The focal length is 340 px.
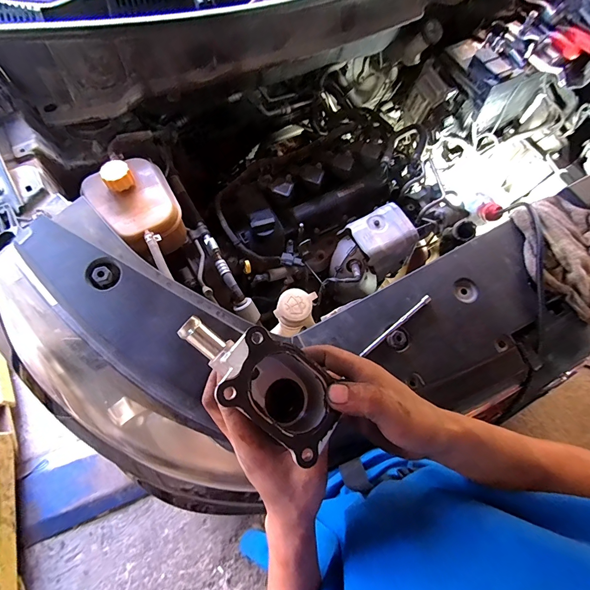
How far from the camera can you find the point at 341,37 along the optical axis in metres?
0.766

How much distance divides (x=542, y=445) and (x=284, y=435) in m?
0.260

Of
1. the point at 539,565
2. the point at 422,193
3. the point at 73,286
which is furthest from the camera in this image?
the point at 422,193

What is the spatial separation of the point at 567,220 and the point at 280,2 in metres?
0.685

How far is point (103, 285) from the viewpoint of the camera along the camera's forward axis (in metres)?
0.481

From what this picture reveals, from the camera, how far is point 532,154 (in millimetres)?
1051

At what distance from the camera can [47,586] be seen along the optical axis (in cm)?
118.2

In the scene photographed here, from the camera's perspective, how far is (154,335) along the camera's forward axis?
47.1 centimetres

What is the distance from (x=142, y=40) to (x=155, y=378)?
0.614m

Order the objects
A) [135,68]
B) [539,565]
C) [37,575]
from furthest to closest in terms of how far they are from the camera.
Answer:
[37,575] → [135,68] → [539,565]

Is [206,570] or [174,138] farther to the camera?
[206,570]

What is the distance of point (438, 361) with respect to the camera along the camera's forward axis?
1.715ft

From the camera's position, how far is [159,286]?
1.598 ft

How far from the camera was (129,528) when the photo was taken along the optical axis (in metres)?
1.256

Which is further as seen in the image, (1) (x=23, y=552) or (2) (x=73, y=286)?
(1) (x=23, y=552)

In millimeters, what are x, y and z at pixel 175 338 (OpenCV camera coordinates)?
(-170, 62, 476)

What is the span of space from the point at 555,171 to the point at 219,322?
107.8cm

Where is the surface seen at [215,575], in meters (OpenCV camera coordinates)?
(-0.282, 1.001, 1.199)

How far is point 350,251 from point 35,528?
1513 millimetres

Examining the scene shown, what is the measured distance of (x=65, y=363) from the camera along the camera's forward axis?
474 millimetres

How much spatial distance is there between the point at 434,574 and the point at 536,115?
52.02 inches

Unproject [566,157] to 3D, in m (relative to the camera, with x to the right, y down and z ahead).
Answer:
(0.860, -0.437, 1.066)

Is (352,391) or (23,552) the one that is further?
(23,552)
